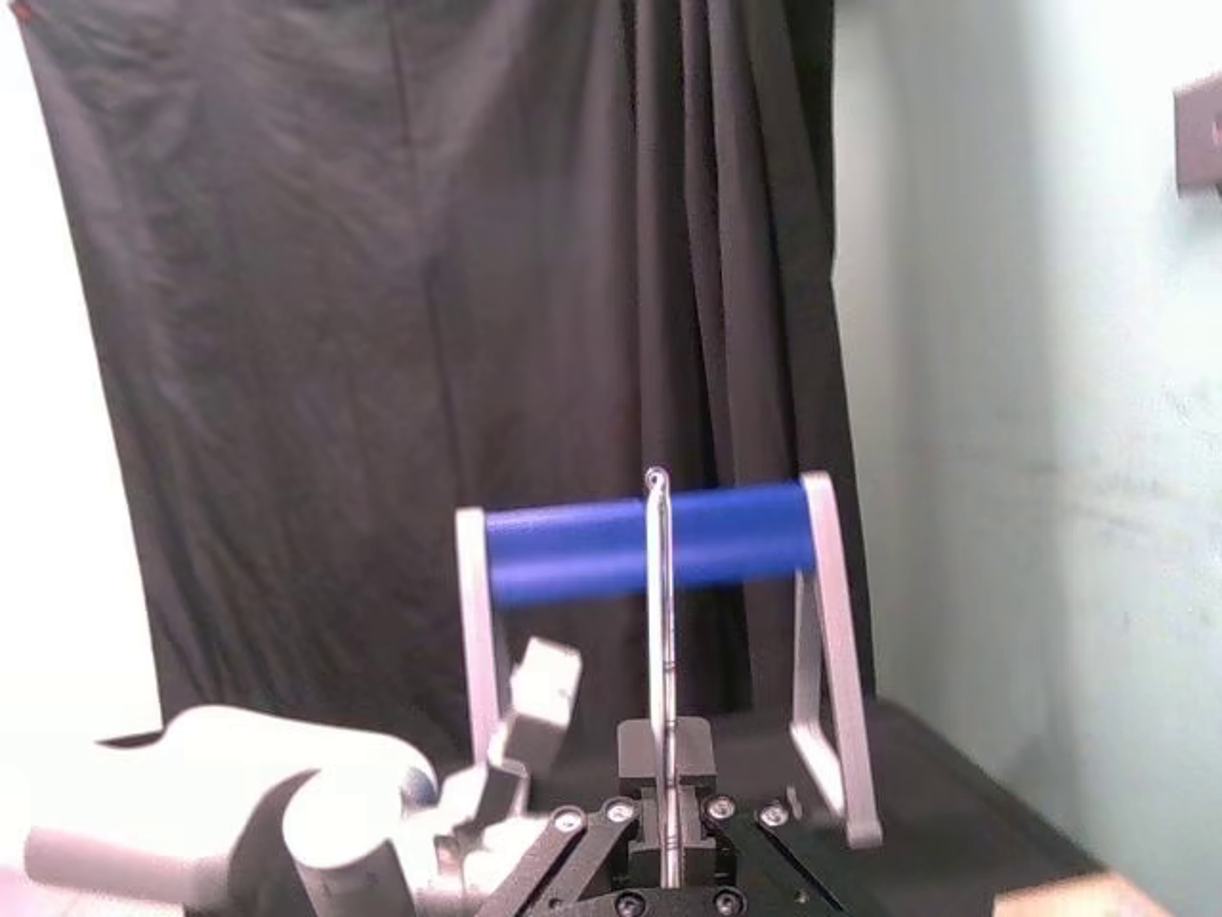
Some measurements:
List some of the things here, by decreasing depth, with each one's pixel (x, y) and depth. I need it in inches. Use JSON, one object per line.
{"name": "black curtain", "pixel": [358, 274], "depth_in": 50.7}
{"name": "blue roller metal frame", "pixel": [550, 554], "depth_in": 23.0}

